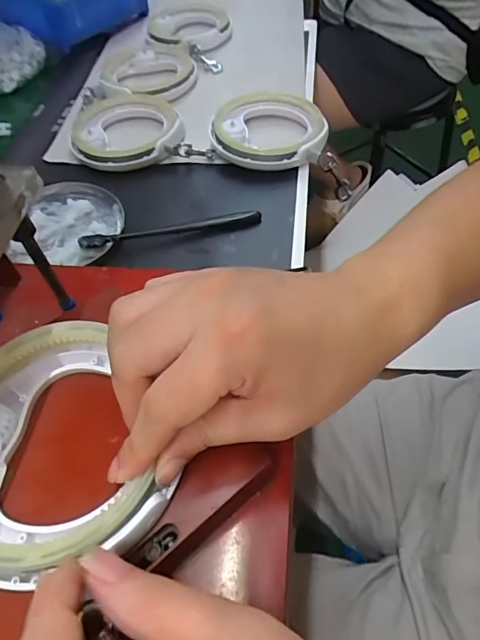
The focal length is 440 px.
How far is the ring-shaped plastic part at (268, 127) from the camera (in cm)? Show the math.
Opposite edges: (209, 131), (328, 131)
Actual size ≈ 13.7 cm
Apparent size = 328 − 209 = 119 px
Depth = focal length × actual size / apparent size = 440 × 13.7 / 119 = 50.7 cm
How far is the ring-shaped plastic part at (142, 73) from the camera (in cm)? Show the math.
Opposite edges: (99, 74), (197, 74)
Actual size ≈ 13.4 cm
Apparent size = 197 − 99 = 98 px
Depth = focal length × actual size / apparent size = 440 × 13.4 / 98 = 60.2 cm
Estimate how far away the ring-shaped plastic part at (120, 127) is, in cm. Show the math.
Opposite edges: (70, 134), (184, 134)
Actual size ≈ 13.6 cm
Apparent size = 184 − 70 = 114 px
Depth = focal length × actual size / apparent size = 440 × 13.6 / 114 = 52.5 cm
